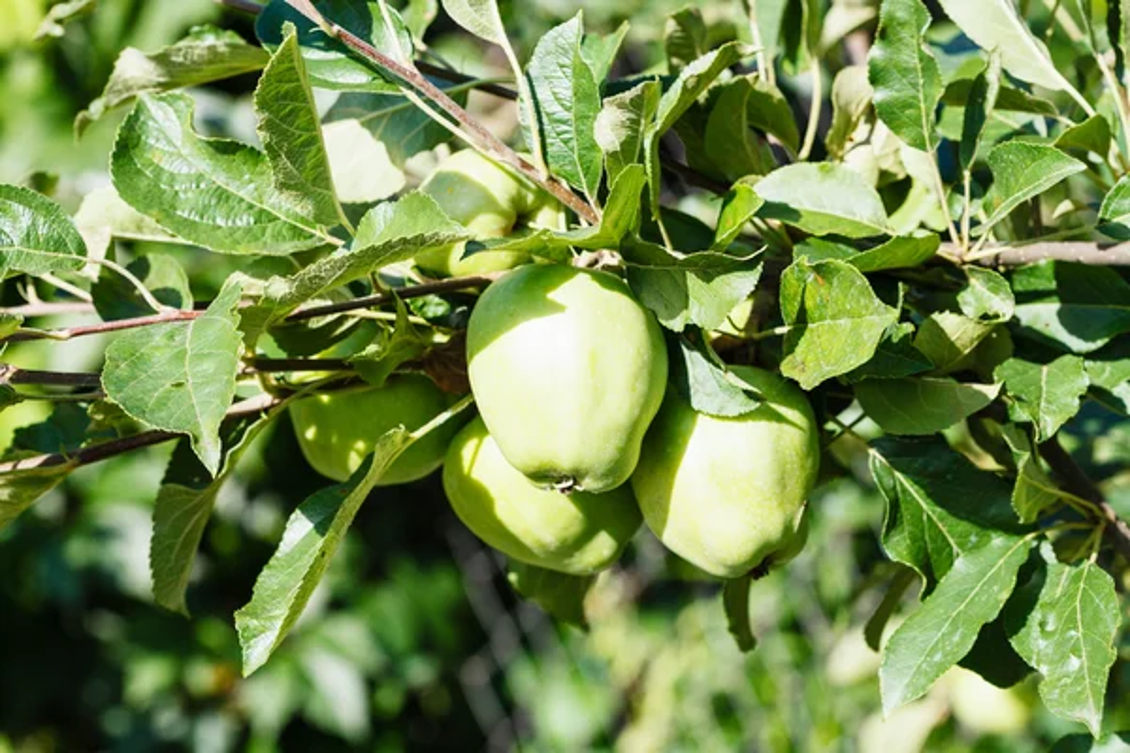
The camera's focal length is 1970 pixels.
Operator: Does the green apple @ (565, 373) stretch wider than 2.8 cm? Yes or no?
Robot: Yes.
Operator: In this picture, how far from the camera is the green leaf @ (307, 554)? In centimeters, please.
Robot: ~63.1 cm.
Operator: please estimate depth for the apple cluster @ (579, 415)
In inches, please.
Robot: ~25.0 in.
